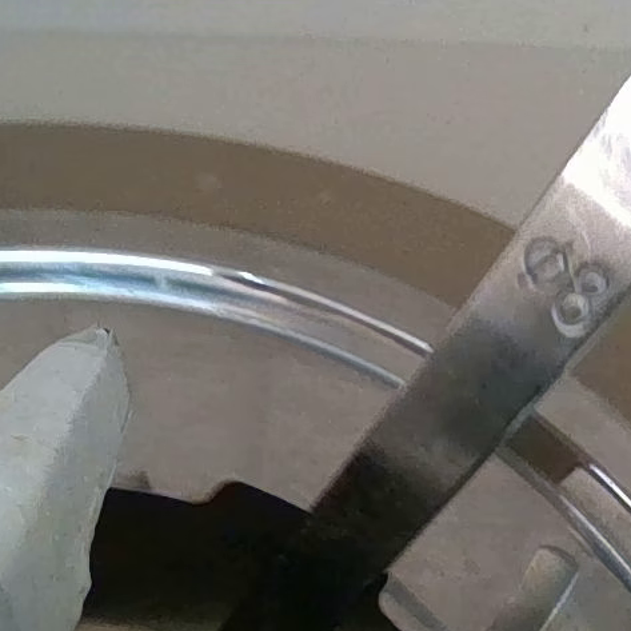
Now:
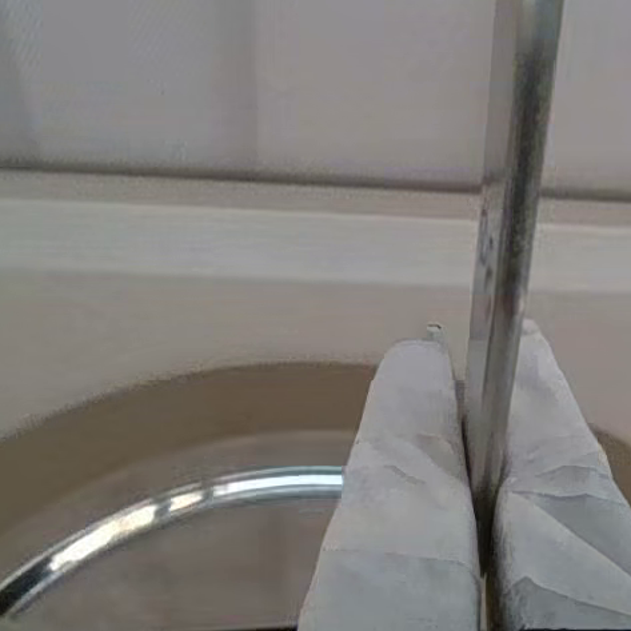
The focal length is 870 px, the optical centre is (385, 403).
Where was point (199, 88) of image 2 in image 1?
out of view
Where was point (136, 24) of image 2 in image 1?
out of view
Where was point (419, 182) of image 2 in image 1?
out of view
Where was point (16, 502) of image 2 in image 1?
out of view
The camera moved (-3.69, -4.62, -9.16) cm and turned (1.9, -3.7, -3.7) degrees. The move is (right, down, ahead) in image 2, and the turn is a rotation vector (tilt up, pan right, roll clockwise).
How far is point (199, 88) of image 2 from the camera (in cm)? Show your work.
In image 1: out of view, so can't triangulate
Depth by eye ≈ 28.6 cm
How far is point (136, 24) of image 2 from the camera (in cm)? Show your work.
In image 1: out of view, so can't triangulate
Depth by eye ≈ 26.8 cm
